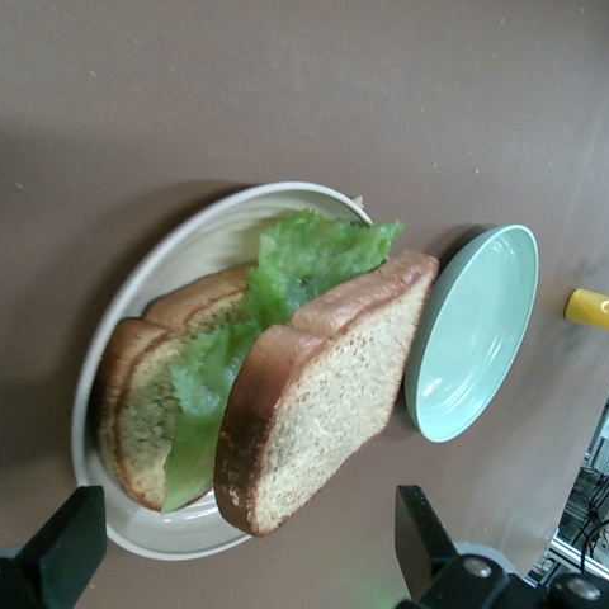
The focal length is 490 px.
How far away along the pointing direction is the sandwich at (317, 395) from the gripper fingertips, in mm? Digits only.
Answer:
26
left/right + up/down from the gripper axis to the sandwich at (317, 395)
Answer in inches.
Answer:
right 0.9, up 1.1
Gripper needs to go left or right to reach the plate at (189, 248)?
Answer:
left
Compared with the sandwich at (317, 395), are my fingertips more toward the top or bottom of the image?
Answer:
Bottom
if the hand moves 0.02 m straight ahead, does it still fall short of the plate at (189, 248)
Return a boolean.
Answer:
True
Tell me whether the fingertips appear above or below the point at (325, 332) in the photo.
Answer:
Below
